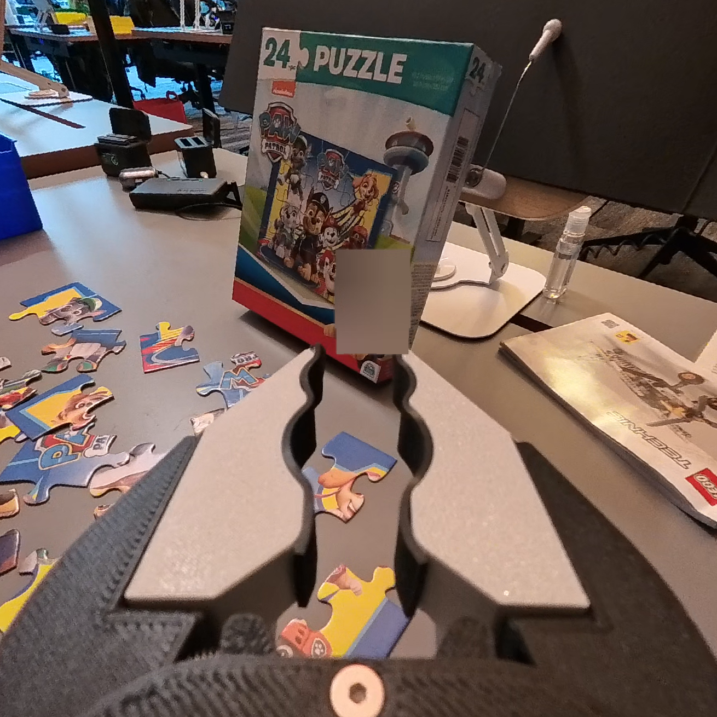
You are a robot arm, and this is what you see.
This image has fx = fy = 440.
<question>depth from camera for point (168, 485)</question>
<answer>8.1 centimeters.</answer>
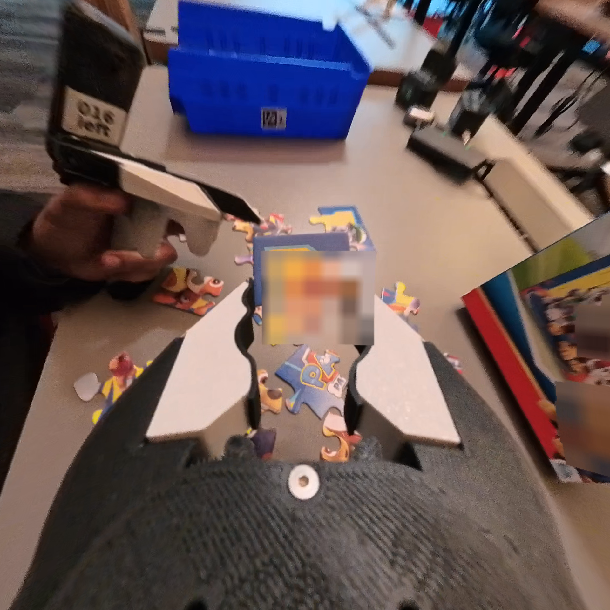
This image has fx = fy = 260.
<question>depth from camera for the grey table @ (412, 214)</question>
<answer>38.2 centimeters.</answer>
